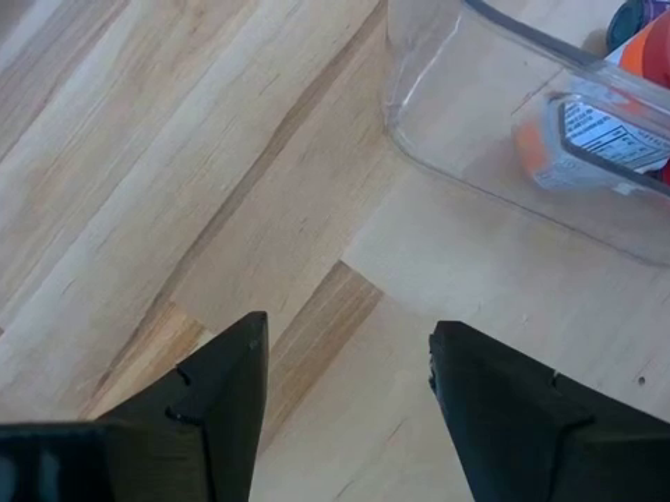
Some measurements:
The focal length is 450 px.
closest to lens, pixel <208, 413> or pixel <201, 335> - pixel <208, 413>
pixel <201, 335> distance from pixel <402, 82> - 129 millimetres
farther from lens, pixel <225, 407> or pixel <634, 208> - pixel <634, 208>
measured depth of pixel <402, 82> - 184 millimetres
